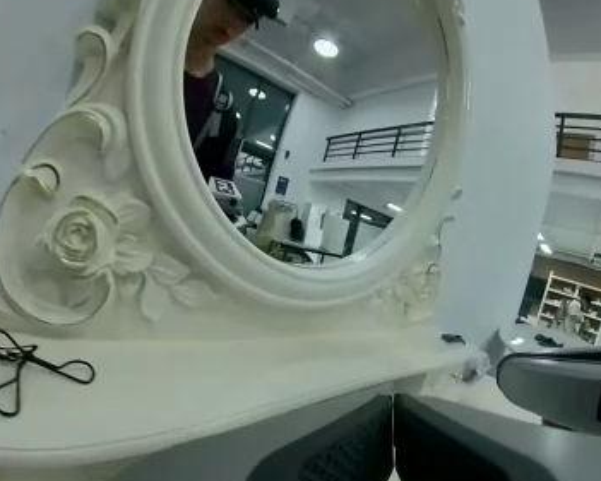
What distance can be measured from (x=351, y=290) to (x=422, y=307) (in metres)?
0.221

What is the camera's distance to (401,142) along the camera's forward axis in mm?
4664

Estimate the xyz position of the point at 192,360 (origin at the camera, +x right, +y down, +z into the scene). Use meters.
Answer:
(-0.115, 0.117, 0.257)

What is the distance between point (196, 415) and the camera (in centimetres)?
17.5

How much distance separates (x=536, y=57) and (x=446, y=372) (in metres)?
1.394

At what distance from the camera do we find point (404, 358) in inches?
13.32

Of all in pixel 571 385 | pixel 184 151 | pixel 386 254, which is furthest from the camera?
pixel 386 254

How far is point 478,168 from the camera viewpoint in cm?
53.7

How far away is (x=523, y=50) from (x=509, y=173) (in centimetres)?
51.5

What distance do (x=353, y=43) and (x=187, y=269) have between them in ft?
18.976

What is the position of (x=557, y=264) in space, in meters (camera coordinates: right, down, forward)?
(4.921, 0.350, 3.435)

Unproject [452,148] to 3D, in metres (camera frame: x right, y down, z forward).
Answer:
(0.297, -0.201, 0.460)

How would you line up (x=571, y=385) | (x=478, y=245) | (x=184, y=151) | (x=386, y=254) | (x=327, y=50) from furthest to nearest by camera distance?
(x=327, y=50) → (x=478, y=245) → (x=386, y=254) → (x=184, y=151) → (x=571, y=385)

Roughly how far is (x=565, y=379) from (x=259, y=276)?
0.284 meters

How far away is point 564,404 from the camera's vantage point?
0.194 ft

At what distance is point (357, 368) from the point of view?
293 mm

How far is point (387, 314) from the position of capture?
17.67 inches

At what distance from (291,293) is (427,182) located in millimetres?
351

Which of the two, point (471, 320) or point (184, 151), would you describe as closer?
point (184, 151)

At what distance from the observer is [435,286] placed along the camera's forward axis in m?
0.505

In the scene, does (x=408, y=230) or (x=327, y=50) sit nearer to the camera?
(x=408, y=230)

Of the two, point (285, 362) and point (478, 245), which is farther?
point (478, 245)

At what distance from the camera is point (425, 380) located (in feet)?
1.175
